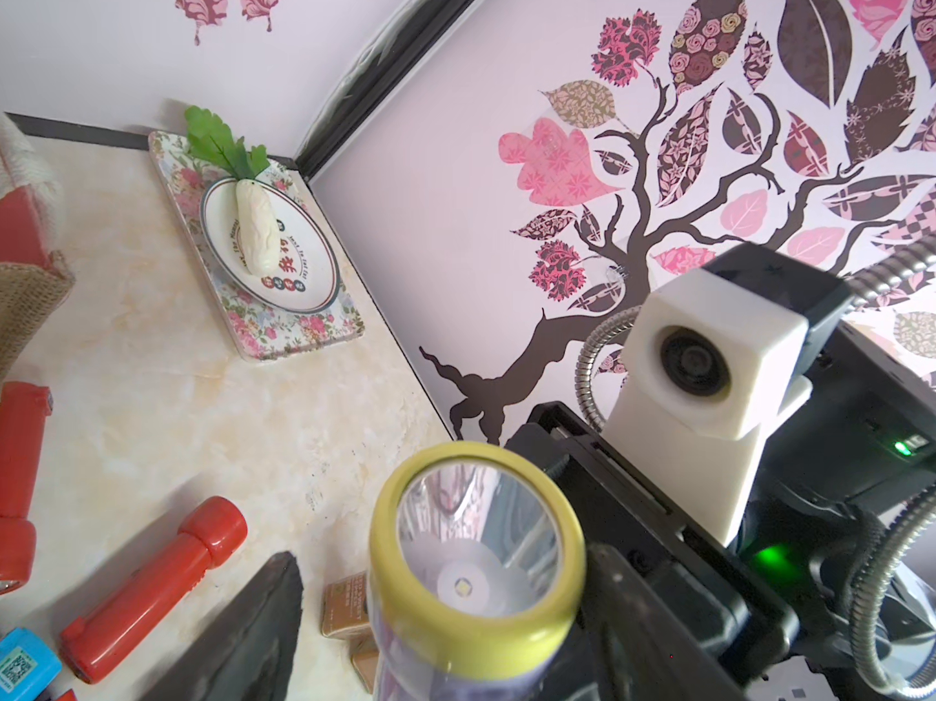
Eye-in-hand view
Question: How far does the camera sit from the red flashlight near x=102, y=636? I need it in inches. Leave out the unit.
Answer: 10.4

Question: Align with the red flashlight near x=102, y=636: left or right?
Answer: left

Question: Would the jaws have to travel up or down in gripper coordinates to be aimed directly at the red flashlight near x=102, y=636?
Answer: down

